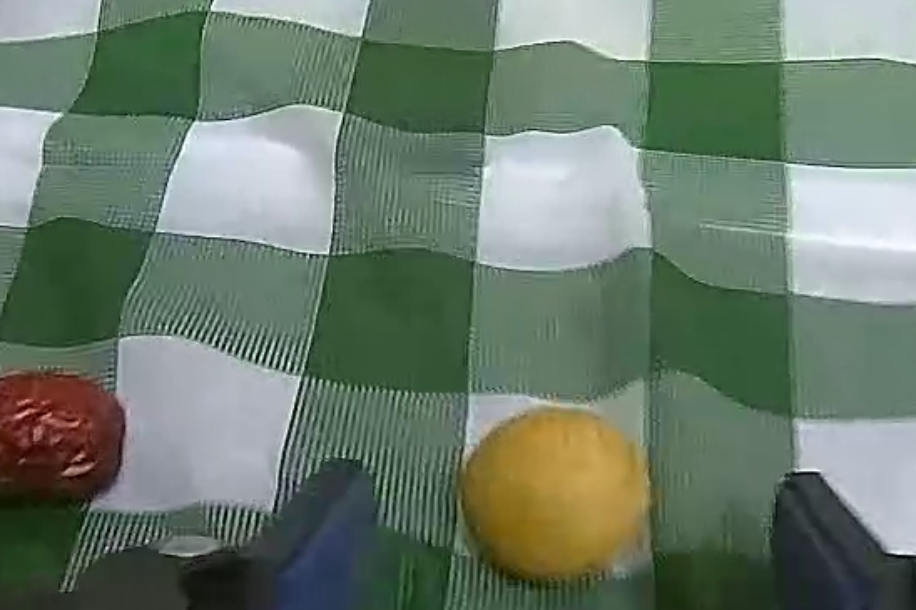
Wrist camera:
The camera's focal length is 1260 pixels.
If a scanner bar swept this photo starting at its right side, which would it pass over later, the small yellow fruit @ 554,488 or the brown date? -> The brown date.
If you cut the picture in two and binned the half without the brown date, which half, left or right, did you bin? -> Right.
